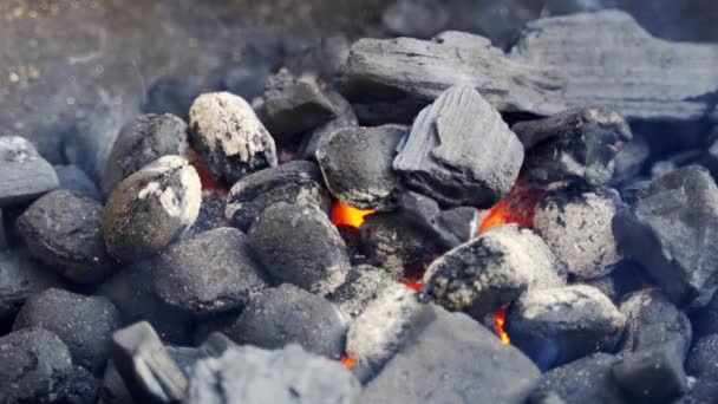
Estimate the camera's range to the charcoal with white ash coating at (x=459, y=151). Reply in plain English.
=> It's about 54.2 centimetres away.
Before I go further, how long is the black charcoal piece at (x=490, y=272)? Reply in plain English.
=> That's around 5.9 centimetres.
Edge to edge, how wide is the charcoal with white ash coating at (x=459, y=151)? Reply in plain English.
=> roughly 5.4 centimetres
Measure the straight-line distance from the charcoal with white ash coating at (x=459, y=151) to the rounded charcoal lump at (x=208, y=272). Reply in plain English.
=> Somewhere around 12.9 centimetres.
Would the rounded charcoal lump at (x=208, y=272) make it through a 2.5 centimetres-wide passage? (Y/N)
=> N
